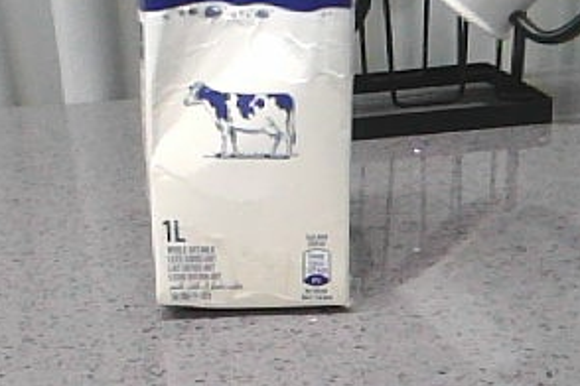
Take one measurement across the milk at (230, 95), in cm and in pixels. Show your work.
Real size: about 7.1 cm
Endpoints: (143, 95), (350, 95)
Size in the image = 350 - 143 = 207 px
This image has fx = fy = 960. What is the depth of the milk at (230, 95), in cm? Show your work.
Depth = focal length * real size / size in the image = 960 * 7.1 / 207 = 32.9 cm
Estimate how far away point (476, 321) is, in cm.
34.7
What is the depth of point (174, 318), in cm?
37.2
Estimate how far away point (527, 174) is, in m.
0.500
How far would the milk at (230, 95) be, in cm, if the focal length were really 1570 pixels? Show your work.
Depth = focal length * real size / size in the image = 1570 * 7.1 / 207 = 53.9 cm
